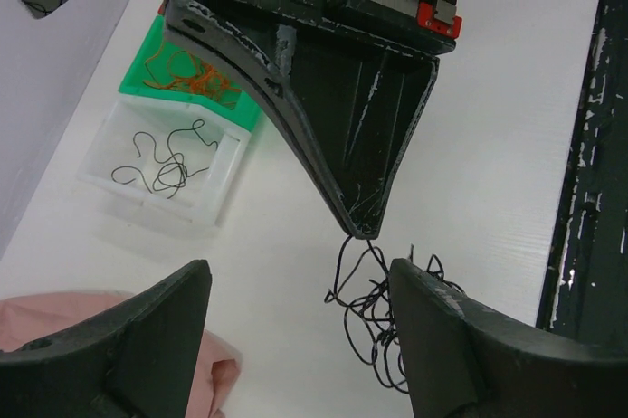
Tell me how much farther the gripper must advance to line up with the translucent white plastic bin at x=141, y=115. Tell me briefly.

Approximately 341 mm.

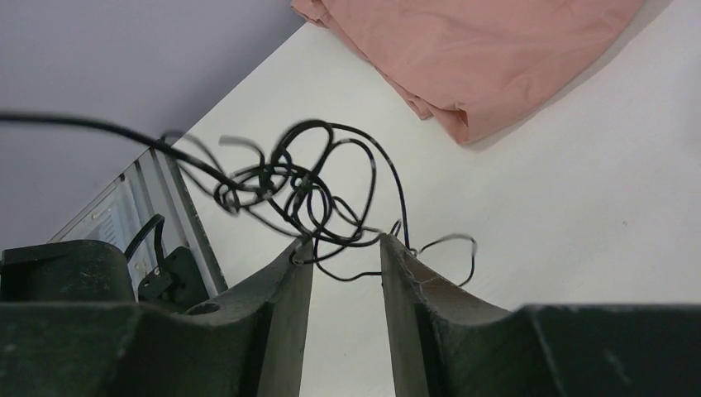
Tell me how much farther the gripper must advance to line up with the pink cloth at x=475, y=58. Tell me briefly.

Approximately 202 mm.

